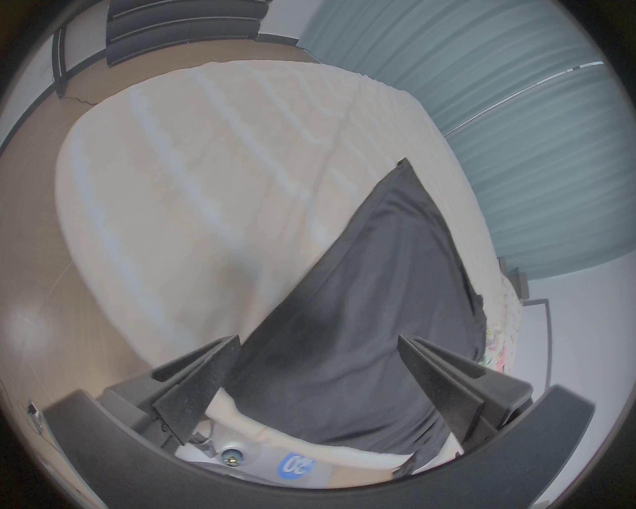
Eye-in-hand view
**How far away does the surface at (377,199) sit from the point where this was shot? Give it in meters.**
The distance between the lens and the surface at (377,199) is 0.221 meters.

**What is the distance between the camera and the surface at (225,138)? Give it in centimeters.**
The surface at (225,138) sits 13.2 centimeters from the camera.

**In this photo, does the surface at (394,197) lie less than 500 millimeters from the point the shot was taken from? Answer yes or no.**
yes

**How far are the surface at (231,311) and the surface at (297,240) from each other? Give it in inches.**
The Euclidean distance from the surface at (231,311) to the surface at (297,240) measures 3.1 inches.

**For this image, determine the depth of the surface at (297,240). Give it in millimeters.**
Looking through the camera, the surface at (297,240) is about 150 millimeters away.

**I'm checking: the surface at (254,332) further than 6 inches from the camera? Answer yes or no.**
no

